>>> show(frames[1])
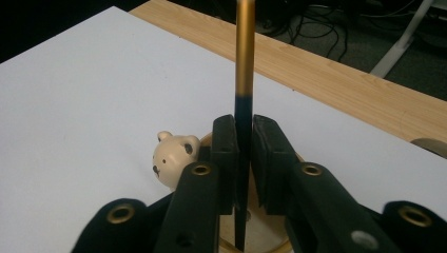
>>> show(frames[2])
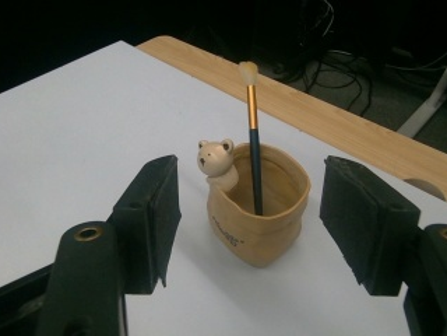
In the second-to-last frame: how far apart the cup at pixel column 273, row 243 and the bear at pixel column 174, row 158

About 11.5 centimeters.

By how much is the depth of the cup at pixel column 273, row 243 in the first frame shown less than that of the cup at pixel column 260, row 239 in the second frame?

5.2 centimeters.

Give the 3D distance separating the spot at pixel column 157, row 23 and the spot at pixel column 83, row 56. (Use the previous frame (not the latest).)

About 14.7 centimeters.

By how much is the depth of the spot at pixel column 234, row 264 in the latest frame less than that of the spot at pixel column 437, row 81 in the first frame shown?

89.1 centimeters.

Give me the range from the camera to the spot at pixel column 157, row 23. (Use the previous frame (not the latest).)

About 43.0 centimeters.

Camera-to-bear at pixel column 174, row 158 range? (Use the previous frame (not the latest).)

About 10.7 centimeters.

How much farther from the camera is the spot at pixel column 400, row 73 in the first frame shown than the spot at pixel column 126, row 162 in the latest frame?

85.3 centimeters.

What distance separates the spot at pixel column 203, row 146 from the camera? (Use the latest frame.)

About 22.9 centimeters.

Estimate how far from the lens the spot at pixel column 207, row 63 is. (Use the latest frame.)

About 54.3 centimeters.

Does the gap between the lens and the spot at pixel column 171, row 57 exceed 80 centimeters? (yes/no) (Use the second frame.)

No.

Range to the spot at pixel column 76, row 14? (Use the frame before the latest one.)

About 54.9 centimeters.

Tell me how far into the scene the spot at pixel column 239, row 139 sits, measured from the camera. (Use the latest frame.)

About 37.6 centimeters.

